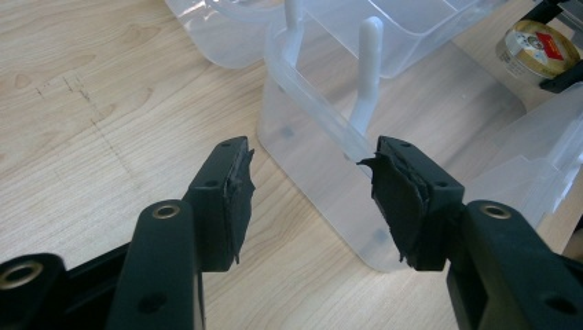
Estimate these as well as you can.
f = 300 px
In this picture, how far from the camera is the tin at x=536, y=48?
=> 27.7 cm.
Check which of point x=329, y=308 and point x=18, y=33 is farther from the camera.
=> Point x=18, y=33.
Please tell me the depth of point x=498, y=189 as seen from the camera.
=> 21.2 cm.
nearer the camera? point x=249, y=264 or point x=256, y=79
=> Point x=249, y=264.
